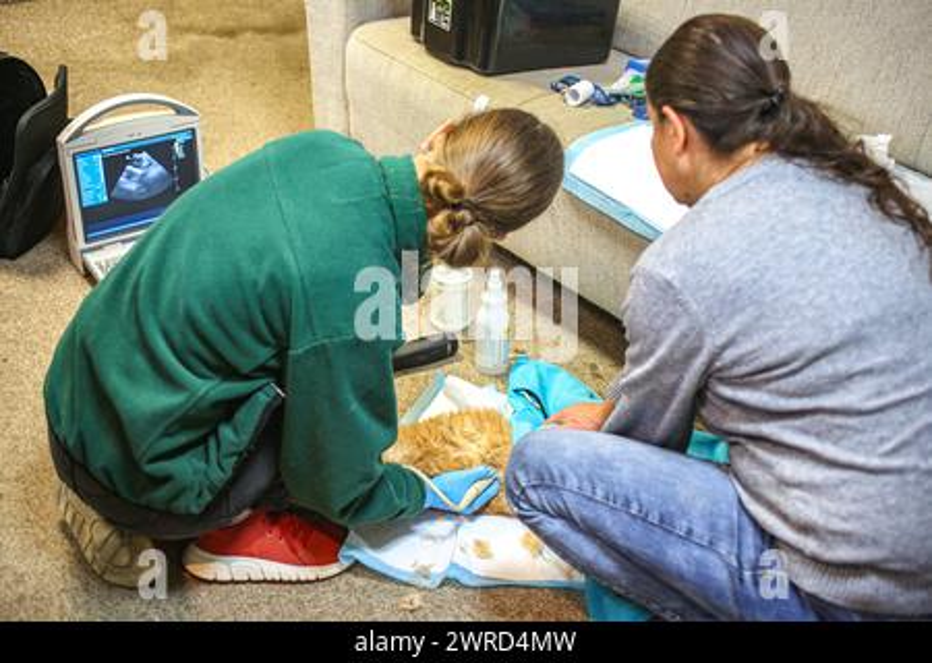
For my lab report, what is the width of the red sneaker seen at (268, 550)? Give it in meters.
0.115 meters
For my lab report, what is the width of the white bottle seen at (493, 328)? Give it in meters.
0.058 meters
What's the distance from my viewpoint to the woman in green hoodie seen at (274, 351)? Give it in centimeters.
211.1 centimeters
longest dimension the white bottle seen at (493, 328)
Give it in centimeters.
20.5 centimeters
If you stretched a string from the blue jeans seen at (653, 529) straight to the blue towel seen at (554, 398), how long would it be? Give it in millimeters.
602 millimeters
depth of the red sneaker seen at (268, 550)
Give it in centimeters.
234.3 centimeters
